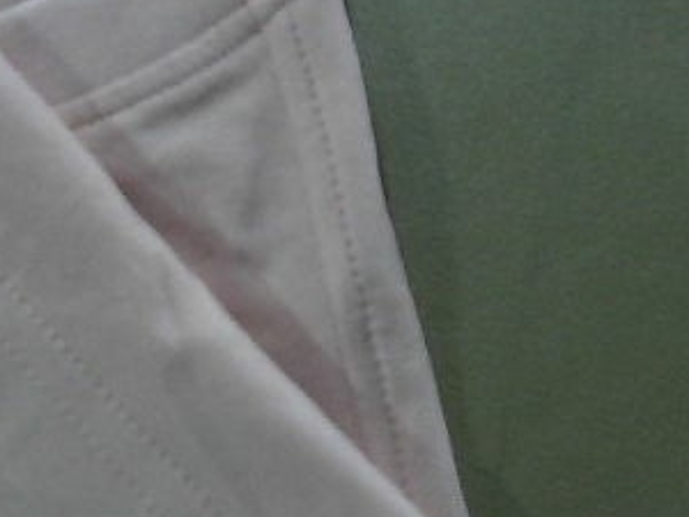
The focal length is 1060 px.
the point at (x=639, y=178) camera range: 0.149 m
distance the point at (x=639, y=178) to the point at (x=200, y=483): 0.075 m
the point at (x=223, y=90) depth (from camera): 0.151 m
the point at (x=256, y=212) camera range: 0.151 m
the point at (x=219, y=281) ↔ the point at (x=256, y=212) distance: 0.011 m
